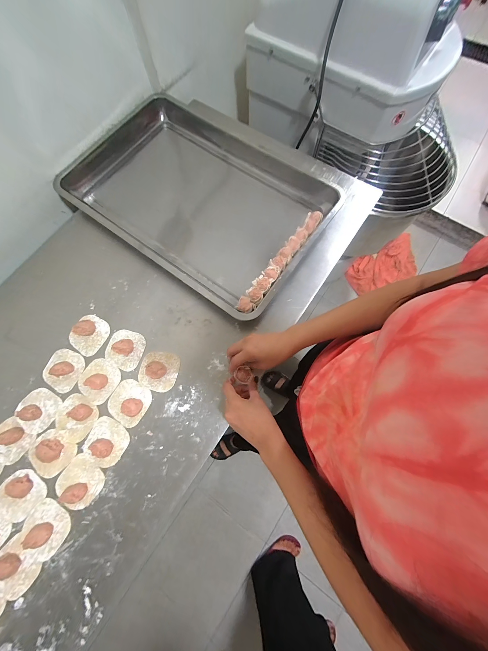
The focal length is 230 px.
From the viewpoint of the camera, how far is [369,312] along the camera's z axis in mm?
349

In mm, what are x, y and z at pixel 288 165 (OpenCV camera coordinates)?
(106, -382, 550)

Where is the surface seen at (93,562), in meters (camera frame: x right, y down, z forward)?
(-0.253, 0.400, 0.388)

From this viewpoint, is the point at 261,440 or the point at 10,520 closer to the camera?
the point at 261,440

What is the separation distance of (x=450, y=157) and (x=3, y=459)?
56.39 inches

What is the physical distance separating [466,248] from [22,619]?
7.030 feet

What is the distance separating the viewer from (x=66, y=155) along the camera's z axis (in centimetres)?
55.4

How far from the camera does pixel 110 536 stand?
39.7 centimetres

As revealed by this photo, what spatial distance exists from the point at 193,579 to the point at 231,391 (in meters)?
1.11

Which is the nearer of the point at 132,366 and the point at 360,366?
the point at 360,366

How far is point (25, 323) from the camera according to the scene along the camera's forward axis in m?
0.50

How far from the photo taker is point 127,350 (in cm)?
46.8

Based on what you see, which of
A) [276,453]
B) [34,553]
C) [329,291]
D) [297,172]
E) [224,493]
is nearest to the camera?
[276,453]

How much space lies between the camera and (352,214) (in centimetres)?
55.7

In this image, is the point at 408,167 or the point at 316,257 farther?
the point at 408,167

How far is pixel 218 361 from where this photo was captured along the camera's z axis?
0.47 m

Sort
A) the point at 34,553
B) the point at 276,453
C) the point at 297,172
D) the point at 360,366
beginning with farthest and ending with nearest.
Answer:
the point at 297,172
the point at 34,553
the point at 276,453
the point at 360,366

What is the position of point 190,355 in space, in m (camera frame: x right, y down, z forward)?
(-0.112, 0.063, 0.479)

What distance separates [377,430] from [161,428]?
0.39 m

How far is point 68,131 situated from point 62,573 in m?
0.89

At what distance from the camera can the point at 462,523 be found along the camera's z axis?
0.12m

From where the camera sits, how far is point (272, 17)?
2.054 feet

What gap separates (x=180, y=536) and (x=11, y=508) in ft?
2.77
